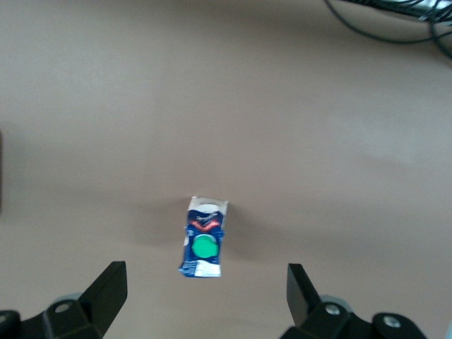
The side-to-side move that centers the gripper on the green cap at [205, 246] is 20 mm left.
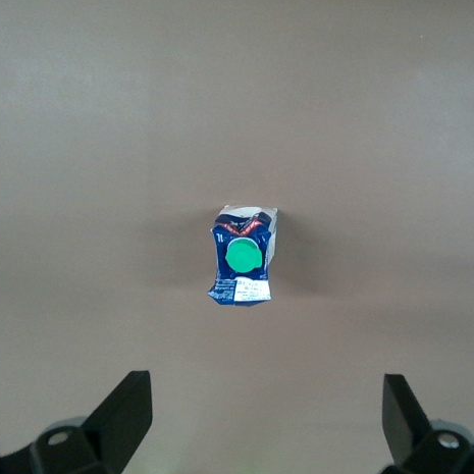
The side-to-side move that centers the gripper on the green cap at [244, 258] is 38 mm left.
